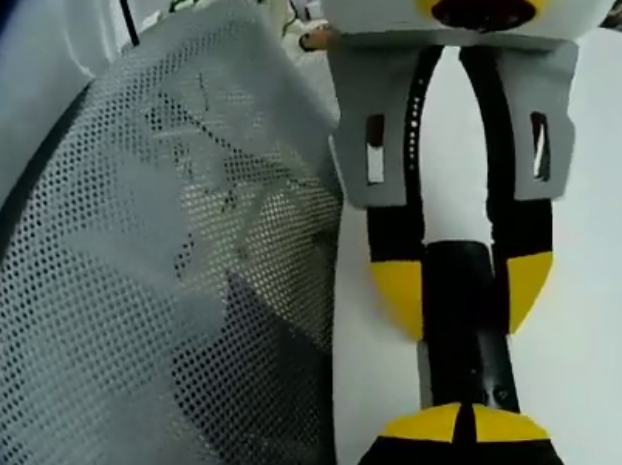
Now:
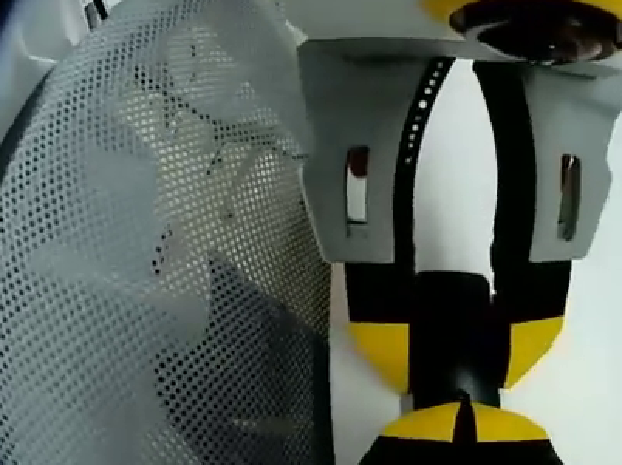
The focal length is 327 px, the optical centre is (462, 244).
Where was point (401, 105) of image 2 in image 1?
[405, 81]
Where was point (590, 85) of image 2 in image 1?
[546, 59]
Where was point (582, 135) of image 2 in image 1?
[545, 96]
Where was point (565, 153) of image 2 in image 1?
[533, 111]
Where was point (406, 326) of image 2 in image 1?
[418, 265]
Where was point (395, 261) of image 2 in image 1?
[407, 204]
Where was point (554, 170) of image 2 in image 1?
[526, 126]
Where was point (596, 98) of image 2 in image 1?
[552, 67]
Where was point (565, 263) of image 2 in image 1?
[545, 201]
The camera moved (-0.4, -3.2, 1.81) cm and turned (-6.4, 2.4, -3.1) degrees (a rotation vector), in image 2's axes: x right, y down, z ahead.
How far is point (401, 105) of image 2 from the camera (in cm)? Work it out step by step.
In image 1: (405, 81)
Lens distortion: too large to triangulate
Depth ~ 7.0 cm
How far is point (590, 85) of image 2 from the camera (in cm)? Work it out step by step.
In image 1: (546, 59)
Lens distortion: too large to triangulate
Depth ~ 7.2 cm
